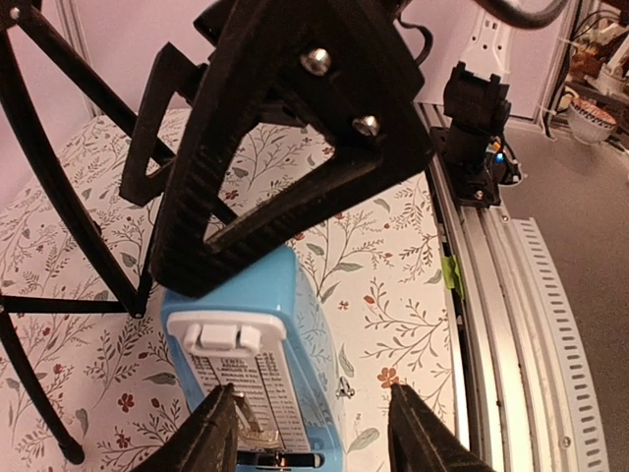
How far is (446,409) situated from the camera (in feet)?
0.76

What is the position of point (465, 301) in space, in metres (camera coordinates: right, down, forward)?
(0.157, 0.071, 0.312)

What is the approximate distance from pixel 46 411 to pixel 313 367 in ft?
0.72

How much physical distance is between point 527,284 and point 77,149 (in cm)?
77.4

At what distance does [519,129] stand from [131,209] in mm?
702

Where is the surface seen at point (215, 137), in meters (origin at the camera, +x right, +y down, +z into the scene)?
(-0.019, -0.019, 0.063)

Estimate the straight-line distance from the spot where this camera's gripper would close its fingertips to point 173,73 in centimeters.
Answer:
15.4

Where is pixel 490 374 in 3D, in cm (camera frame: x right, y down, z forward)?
(16.0, 12.7, 25.1)

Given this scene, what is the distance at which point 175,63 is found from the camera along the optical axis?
141 millimetres

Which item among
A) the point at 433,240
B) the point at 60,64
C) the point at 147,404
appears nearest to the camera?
the point at 60,64

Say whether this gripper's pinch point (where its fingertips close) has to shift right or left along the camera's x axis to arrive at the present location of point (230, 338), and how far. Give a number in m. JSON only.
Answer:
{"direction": "left", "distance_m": 0.021}

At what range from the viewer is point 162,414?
232 mm

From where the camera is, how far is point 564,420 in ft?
0.68

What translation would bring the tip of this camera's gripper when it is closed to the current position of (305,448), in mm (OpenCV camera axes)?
(-4, 63, 58)

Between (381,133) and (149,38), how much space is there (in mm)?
707

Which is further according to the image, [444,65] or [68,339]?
[444,65]

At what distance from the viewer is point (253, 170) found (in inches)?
18.18

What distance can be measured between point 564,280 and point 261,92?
40.5cm

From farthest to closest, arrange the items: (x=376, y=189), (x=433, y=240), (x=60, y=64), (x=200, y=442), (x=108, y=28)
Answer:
(x=108, y=28) → (x=433, y=240) → (x=60, y=64) → (x=376, y=189) → (x=200, y=442)

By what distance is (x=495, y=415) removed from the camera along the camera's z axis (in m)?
0.22

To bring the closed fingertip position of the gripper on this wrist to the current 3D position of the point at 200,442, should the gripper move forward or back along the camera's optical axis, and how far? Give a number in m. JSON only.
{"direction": "back", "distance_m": 0.031}

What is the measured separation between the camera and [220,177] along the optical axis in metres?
0.07

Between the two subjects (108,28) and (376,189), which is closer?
(376,189)

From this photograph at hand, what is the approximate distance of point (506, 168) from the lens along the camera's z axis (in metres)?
0.46

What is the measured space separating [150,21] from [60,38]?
21.75 inches

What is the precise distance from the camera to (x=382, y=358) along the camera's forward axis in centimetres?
26.9
